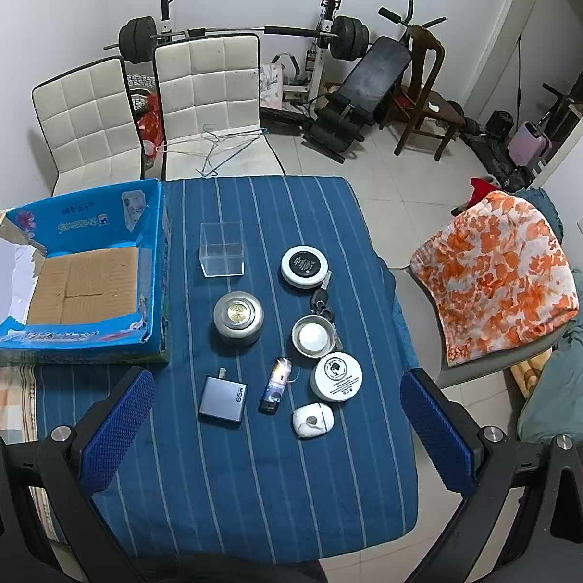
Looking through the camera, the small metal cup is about 407 millimetres away.
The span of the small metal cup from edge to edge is 63 millimetres.
